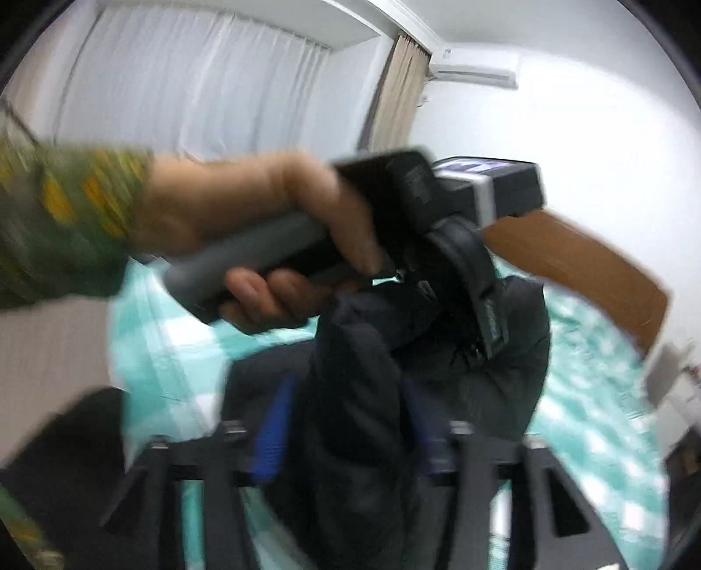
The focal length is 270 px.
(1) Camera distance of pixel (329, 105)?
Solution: 2090 millimeters
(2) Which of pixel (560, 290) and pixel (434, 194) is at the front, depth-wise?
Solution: pixel (434, 194)
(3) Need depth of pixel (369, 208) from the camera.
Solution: 95 millimeters
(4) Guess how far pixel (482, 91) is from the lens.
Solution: 1496 millimeters
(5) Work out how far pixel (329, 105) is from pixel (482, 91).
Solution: 1428 millimeters
